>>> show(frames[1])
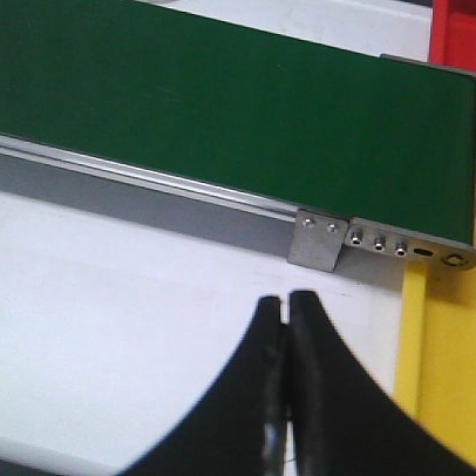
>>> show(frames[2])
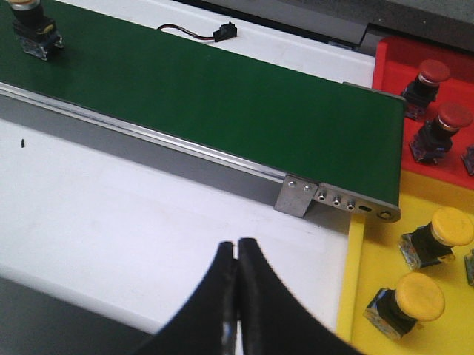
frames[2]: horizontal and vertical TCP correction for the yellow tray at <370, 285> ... Right: 13.2 cm, down: 16.7 cm.
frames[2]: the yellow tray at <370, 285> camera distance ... 36.7 cm.
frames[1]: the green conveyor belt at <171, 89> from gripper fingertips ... 30.8 cm.
